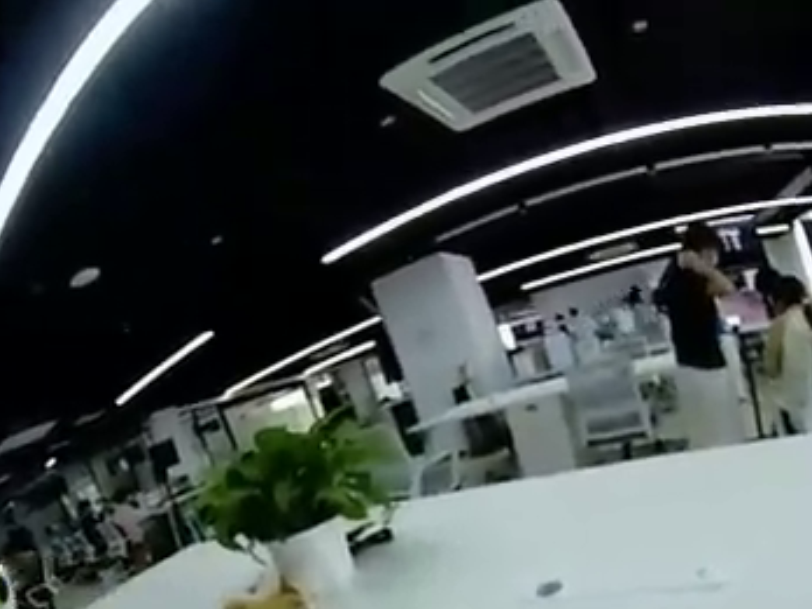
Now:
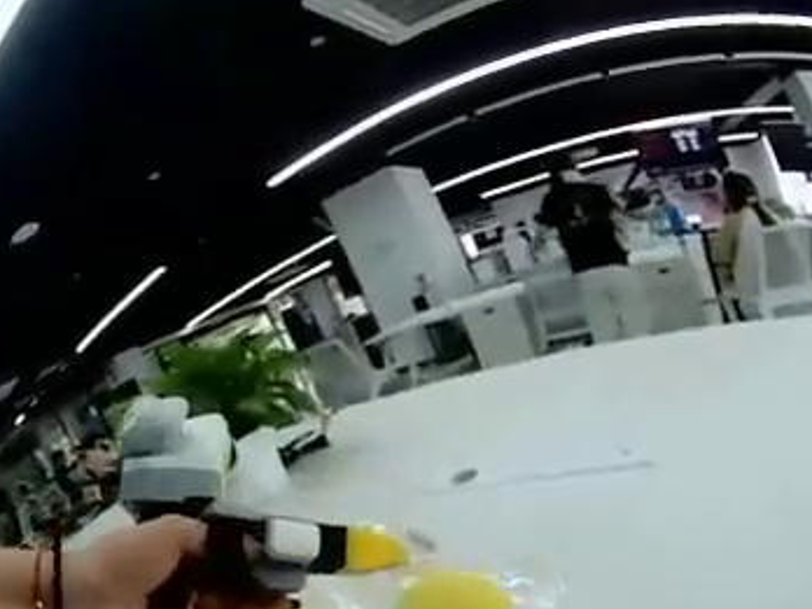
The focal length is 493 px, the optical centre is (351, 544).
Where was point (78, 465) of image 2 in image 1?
[105, 518]
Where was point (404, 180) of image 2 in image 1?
[452, 268]
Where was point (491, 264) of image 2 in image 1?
[530, 358]
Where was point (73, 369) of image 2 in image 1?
[110, 421]
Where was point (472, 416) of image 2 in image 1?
[543, 524]
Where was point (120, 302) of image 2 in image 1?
[164, 361]
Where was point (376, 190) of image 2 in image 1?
[424, 275]
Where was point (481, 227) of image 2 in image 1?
[521, 319]
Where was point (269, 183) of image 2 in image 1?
[324, 259]
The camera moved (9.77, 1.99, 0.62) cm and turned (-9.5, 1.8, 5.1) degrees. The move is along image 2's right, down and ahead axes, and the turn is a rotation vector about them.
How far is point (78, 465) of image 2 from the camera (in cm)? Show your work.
Same point in image 1: (105, 518)
Lens distortion: too large to triangulate
Estimated depth ≈ 534.0 cm
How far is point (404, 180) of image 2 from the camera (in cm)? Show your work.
Same point in image 1: (452, 268)
Lens distortion: too large to triangulate
Estimated depth ≈ 416.4 cm
